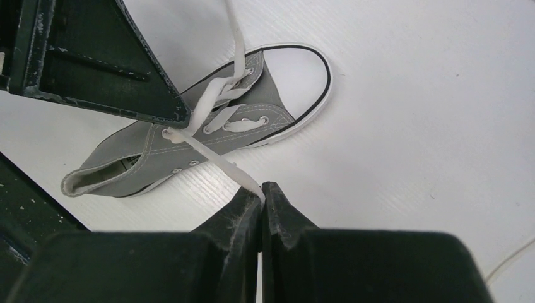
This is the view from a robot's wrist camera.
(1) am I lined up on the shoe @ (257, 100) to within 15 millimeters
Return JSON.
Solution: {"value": false}
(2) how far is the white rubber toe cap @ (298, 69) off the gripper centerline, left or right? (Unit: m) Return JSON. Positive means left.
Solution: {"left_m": -0.031}
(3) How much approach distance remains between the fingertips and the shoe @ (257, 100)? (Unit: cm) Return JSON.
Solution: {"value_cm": 10.3}
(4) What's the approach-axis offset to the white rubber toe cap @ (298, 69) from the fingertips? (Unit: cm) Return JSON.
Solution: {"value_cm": 12.7}
